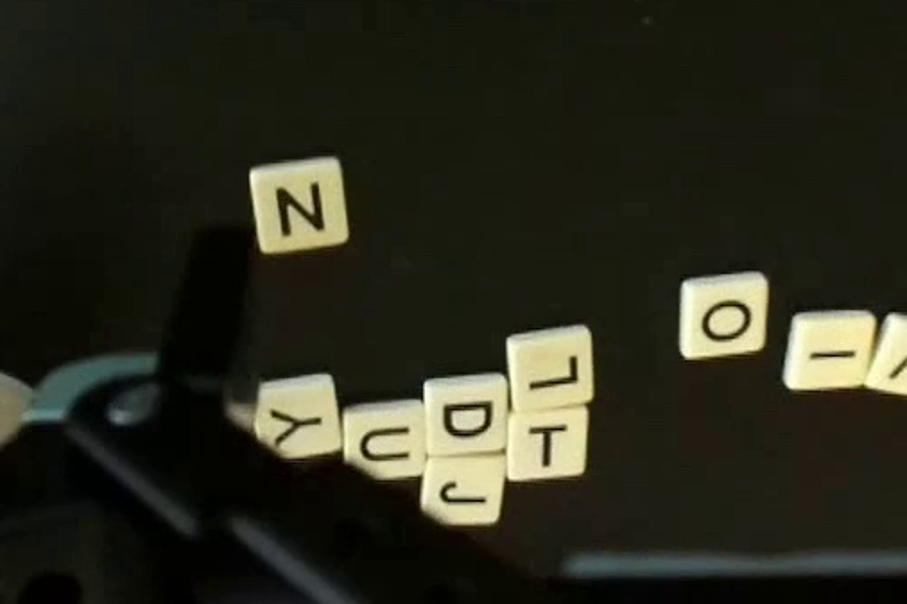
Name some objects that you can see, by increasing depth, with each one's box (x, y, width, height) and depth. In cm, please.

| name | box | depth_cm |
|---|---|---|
| white letter tile | [249, 158, 101, 97] | 27.8 |
| white letter tile | [679, 272, 90, 88] | 29.7 |
| white letter tile | [505, 324, 88, 88] | 29.8 |
| white letter tile | [423, 373, 84, 84] | 30.0 |
| white letter tile | [783, 310, 95, 81] | 30.4 |
| white letter tile | [505, 407, 85, 75] | 30.7 |

